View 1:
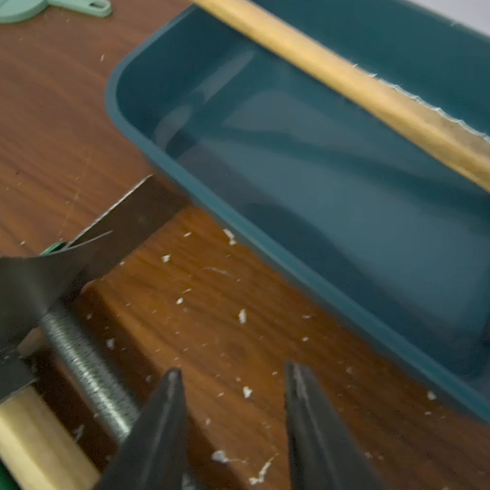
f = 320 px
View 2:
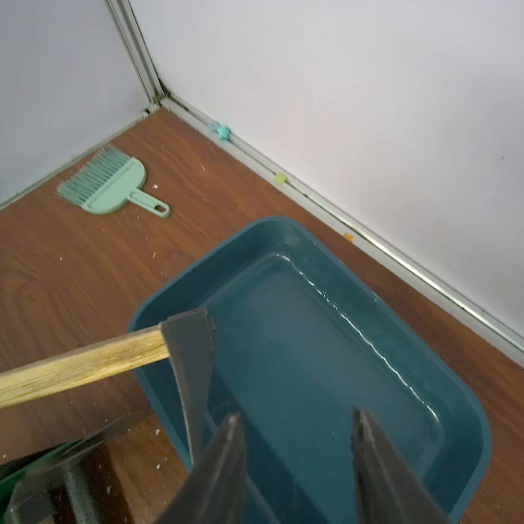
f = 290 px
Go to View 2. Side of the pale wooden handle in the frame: left.
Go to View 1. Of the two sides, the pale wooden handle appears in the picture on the right.
